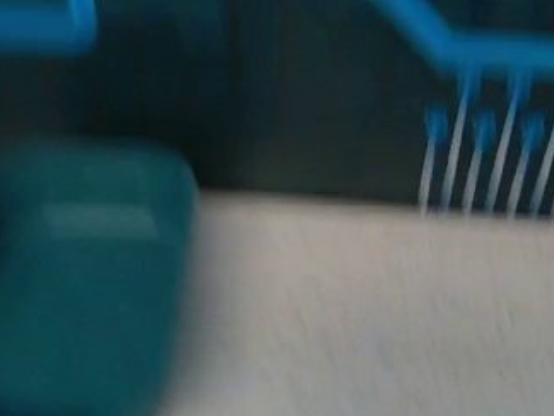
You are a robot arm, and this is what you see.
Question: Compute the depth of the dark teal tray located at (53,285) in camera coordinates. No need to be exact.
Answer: It's about 49 centimetres away.

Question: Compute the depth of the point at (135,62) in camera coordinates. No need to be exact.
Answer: It's about 51 centimetres away.

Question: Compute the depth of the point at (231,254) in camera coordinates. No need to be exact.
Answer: It's about 52 centimetres away.

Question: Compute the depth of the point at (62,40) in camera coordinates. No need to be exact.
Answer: It's about 50 centimetres away.

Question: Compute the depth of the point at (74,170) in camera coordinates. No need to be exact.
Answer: It's about 53 centimetres away.

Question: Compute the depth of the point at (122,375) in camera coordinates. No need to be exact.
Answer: It's about 43 centimetres away.

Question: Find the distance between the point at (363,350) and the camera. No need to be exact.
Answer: I'd say 45 centimetres.

